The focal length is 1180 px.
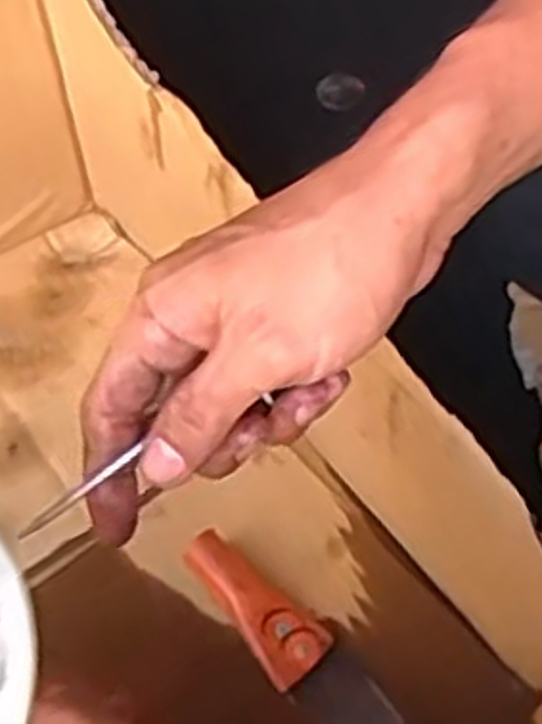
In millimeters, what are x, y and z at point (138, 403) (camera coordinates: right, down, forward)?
(-43, 13, 401)

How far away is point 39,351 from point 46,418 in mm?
51

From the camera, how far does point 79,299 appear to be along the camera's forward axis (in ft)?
2.221

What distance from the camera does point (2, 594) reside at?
0.993 feet

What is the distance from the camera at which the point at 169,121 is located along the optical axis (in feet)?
1.866

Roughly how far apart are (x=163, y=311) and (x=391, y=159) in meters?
0.087

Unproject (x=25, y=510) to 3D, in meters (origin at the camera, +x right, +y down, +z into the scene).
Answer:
(-0.118, 0.071, 0.602)

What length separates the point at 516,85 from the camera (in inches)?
14.57

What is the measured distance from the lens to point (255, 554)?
1.887 ft

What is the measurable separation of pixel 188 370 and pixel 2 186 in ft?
1.091

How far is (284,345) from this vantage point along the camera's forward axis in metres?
0.364

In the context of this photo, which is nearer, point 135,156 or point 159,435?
point 159,435

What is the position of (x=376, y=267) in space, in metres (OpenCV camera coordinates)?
(0.033, -0.030, 0.367)

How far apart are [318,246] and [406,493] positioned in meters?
0.207

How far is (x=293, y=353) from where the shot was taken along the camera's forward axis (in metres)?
0.365

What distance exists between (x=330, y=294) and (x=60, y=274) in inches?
14.22

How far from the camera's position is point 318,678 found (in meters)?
0.544

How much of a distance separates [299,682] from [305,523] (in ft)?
0.255

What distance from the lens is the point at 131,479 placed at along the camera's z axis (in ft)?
1.354
